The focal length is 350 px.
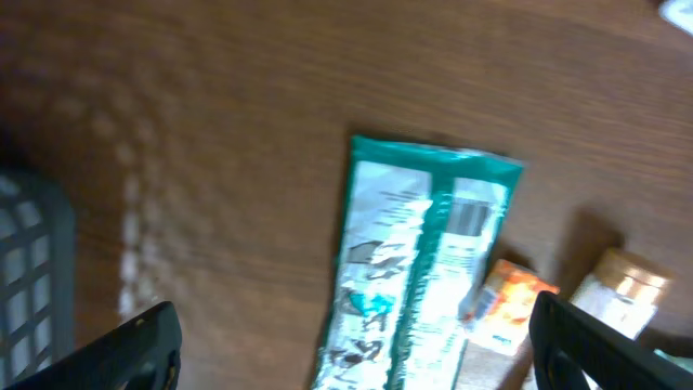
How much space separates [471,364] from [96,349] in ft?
1.142

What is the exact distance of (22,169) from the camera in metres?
0.290

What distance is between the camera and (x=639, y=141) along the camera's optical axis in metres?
0.292

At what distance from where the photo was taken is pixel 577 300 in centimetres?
31.2

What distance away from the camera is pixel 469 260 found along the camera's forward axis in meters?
0.300

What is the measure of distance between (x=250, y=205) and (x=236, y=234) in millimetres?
30

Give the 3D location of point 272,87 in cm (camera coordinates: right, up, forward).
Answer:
(-6.0, 8.7, 27.8)

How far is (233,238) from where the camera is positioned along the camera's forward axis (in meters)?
0.307

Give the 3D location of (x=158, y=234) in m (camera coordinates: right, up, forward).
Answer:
(-0.166, -0.033, 0.305)

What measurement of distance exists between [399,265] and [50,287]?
0.276 m

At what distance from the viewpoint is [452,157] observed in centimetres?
28.0

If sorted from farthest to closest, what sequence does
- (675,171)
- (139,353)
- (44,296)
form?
(675,171) → (44,296) → (139,353)

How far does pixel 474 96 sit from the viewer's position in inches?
11.11

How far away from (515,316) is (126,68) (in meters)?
0.313

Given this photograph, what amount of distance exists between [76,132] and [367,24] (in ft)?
0.822

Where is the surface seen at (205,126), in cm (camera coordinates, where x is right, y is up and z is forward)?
(-11.6, 5.7, 28.4)

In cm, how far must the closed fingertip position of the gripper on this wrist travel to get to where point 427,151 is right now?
20.6

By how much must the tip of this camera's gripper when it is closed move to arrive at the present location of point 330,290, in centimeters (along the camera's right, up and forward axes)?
(-1.5, -5.2, 22.4)

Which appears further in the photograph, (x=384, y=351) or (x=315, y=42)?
(x=384, y=351)

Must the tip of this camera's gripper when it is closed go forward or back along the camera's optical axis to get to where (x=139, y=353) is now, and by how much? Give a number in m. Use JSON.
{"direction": "back", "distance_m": 0.019}

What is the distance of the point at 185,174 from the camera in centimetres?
29.3

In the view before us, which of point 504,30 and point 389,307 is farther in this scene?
point 389,307

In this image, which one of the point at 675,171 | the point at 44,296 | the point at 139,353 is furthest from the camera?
the point at 675,171

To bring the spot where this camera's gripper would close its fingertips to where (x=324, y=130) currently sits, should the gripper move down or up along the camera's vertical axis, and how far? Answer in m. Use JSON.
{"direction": "up", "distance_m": 0.088}

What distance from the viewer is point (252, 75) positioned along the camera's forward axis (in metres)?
0.276

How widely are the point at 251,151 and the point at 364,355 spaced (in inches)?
8.15
